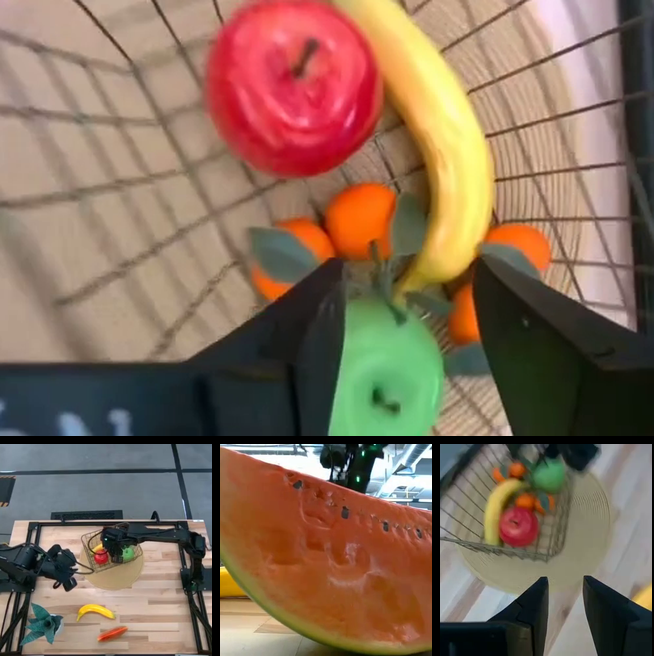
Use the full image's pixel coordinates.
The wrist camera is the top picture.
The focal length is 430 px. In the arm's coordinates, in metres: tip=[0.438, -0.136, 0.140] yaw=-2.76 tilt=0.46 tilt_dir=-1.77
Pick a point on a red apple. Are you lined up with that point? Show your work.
Red apple: at (293, 85)
Spot straight below the gripper: (335, 242)
Error right in the picture ≈ -0.026 m
Error up in the picture ≈ 0.065 m
Picture right, in the arm's axes = (cos(yaw), sin(yaw)) = (cos(-2.76), sin(-2.76)) = (-0.928, -0.372)
Picture up, in the arm's axes = (-sin(yaw), cos(yaw)) = (0.372, -0.928)
Move = error right × picture right + error up × picture up = -0.026 × (-0.928, -0.372) + 0.065 × (0.372, -0.928) = (0.048, -0.051) m
Target = tip + move = (0.438, -0.136) + (0.048, -0.051) = (0.486, -0.187) m
Length of the move = √(0.048² + (-0.051)²) = 0.070 m
Lined up (within 0.02 m)? 0.070 ≥ 0.02, so no
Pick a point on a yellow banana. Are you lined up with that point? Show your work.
Yellow banana: at (437, 134)
Spot straight below the gripper: (335, 242)
Error right in the picture ≈ 0.049 m
Error up in the picture ≈ 0.054 m
Picture right, in the arm's axes = (cos(yaw), sin(yaw)) = (cos(-2.76), sin(-2.76)) = (-0.928, -0.372)
Picture up, in the arm's axes = (-sin(yaw), cos(yaw)) = (0.372, -0.928)
Move = error right × picture right + error up × picture up = 0.049 × (-0.928, -0.372) + 0.054 × (0.372, -0.928) = (-0.025, -0.068) m
Target = tip + move = (0.438, -0.136) + (-0.025, -0.068) = (0.413, -0.204) m
Length of the move = √((-0.025)² + (-0.068)²) = 0.072 m
Lined up (within 0.02 m)? 0.072 ≥ 0.02, so no
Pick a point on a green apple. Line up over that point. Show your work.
Green apple: at (385, 371)
Spot straight below the gripper: (335, 242)
Error right in the picture ≈ 0.017 m
Error up in the picture ≈ -0.055 m
Picture right, in the arm's axes = (cos(yaw), sin(yaw)) = (cos(-2.76), sin(-2.76)) = (-0.928, -0.372)
Picture up, in the arm's axes = (-sin(yaw), cos(yaw)) = (0.372, -0.928)
Move = error right × picture right + error up × picture up = 0.017 × (-0.928, -0.372) + (-0.055) × (0.372, -0.928) = (-0.036, 0.045) m
Target = tip + move = (0.438, -0.136) + (-0.036, 0.045) = (0.402, -0.091) m
Length of the move = √((-0.036)² + 0.045²) = 0.058 m
Lined up before the move (within 0.02 m)? 0.058 ≥ 0.02, so no
